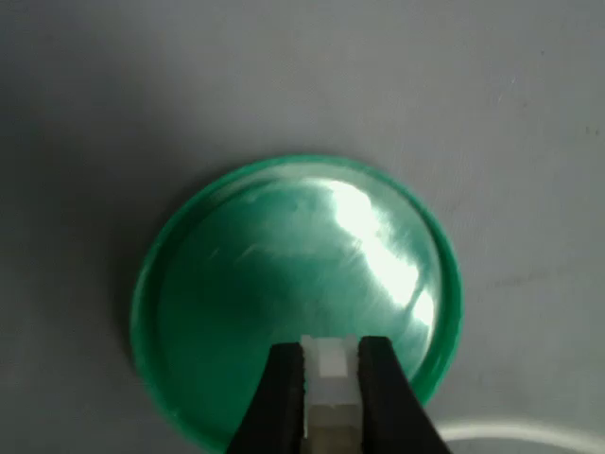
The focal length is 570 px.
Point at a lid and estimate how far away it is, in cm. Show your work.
Position in the image: (295, 246)
Edge pixels: (131, 332), (452, 255)
Size in the image = sqrt((452 - 131)**2 + (332 - 255)**2) = 330 px
Physical size ~ 8.7 cm
Depth = focal length * physical size / size in the image = 570 * 8.7 / 330 = 15.0 cm
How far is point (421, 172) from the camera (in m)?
0.148
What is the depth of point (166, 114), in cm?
13.8
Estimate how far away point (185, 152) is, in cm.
14.0
